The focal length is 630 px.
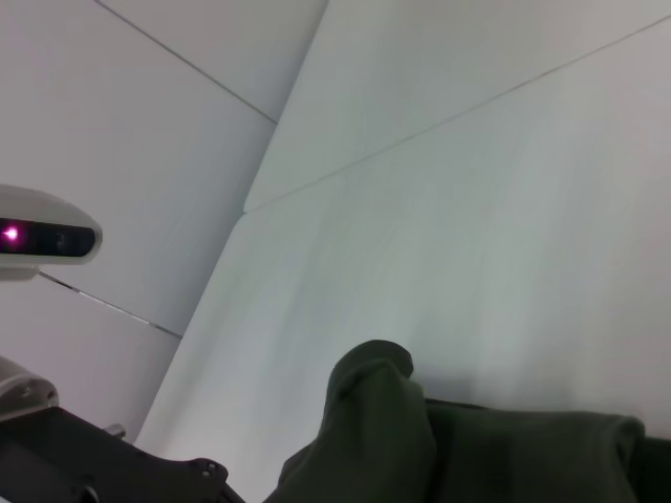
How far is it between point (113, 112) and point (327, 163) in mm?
389

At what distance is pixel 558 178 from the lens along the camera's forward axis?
1.490 feet

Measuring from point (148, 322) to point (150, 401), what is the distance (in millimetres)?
124

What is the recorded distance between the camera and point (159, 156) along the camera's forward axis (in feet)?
3.40

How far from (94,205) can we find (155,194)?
0.313 ft

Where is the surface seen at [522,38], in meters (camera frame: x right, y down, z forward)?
(0.167, -0.199, 0.590)

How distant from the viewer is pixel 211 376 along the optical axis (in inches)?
31.51

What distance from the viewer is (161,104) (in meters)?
1.04

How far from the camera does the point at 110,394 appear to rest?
97.0 cm

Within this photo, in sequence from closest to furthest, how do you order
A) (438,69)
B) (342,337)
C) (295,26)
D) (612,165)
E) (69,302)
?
(612,165) < (342,337) < (438,69) < (69,302) < (295,26)

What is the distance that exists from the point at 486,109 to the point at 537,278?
0.708 ft

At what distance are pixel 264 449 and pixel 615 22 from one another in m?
0.47

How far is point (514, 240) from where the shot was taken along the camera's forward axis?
0.46m

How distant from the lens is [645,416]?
0.32 metres

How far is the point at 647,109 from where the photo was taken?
1.370ft

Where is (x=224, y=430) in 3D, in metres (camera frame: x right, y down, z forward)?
(-0.126, 0.191, 0.693)

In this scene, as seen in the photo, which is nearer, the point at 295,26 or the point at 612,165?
the point at 612,165

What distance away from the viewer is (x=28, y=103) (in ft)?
3.06

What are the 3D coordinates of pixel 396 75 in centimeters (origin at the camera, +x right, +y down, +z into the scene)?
(6.9, -22.1, 79.0)

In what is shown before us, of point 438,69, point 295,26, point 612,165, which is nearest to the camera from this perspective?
point 612,165

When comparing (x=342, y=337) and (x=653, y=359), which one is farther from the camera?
(x=342, y=337)

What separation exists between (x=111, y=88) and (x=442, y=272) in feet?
2.33

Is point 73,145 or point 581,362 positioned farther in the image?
point 73,145
